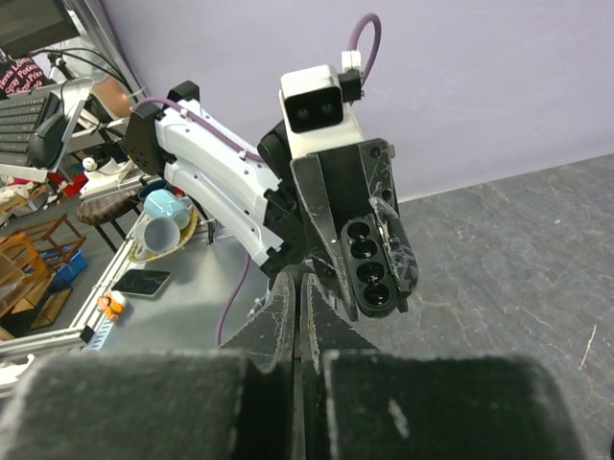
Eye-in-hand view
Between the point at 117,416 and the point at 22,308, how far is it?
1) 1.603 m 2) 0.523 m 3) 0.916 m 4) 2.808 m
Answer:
4
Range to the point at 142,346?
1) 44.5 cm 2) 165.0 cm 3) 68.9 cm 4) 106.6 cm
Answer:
3
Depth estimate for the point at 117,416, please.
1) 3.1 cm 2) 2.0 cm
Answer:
1
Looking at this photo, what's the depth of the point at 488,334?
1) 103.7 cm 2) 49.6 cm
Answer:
2
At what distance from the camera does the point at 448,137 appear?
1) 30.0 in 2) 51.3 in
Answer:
1
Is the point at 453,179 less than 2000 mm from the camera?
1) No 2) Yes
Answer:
2
